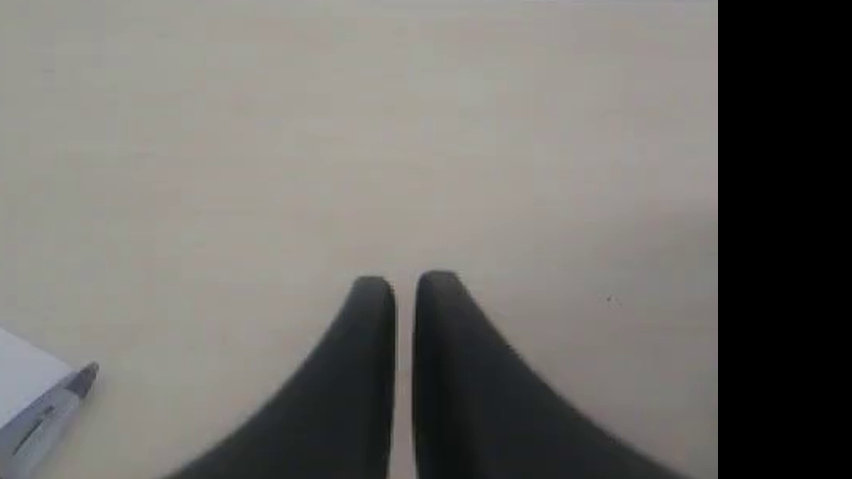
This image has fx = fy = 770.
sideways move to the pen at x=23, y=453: Left by 14.3cm
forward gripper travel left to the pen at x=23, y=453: 13.2cm
